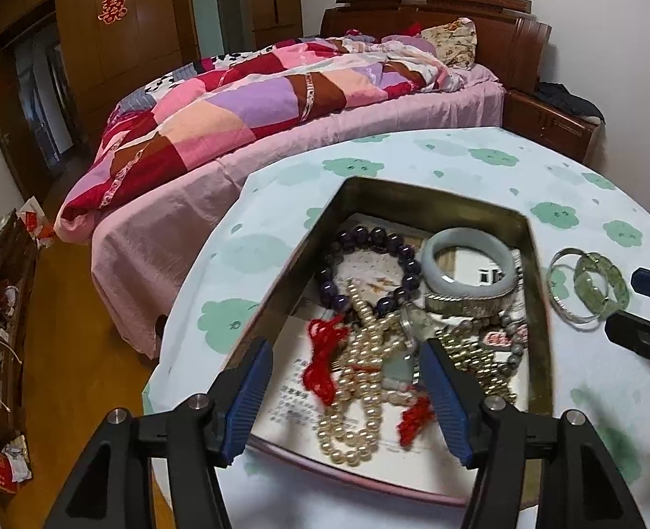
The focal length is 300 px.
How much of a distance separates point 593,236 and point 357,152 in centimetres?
29.2

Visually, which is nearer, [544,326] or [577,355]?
[544,326]

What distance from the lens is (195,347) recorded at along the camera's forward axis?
0.573ft

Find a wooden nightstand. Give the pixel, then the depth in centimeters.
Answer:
[554, 127], 103.2 centimeters

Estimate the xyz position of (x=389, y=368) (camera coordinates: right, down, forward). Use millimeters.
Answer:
(34, 57, 151)

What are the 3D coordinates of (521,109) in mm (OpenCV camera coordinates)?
(1008, -819, 1140)

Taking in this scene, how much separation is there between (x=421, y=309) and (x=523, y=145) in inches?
13.78

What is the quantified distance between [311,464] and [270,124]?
827 millimetres

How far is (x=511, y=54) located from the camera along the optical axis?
1.079m

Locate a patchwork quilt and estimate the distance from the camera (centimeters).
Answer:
(270, 99), 75.1 centimeters

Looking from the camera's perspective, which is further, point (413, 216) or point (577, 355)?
point (413, 216)

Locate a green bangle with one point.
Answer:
(602, 282)

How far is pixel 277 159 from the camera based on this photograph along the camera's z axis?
76.0 centimetres

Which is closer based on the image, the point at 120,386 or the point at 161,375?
the point at 161,375

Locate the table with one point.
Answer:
(486, 161)

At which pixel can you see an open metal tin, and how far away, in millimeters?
(294, 267), 167 millimeters

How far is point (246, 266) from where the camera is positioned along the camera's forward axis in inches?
8.71

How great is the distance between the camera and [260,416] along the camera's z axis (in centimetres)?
13.6

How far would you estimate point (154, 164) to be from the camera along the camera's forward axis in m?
0.628

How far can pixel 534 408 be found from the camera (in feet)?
0.358

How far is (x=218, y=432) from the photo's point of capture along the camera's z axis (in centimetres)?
6.7

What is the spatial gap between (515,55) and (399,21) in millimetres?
907

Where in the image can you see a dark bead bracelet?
(375, 243)
